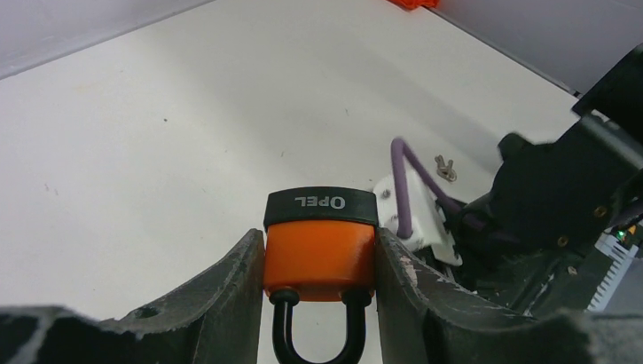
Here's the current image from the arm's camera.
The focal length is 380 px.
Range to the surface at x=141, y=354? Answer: 4.6 cm
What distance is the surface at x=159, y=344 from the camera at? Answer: 5.1 cm
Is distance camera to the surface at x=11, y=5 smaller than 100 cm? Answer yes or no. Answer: yes
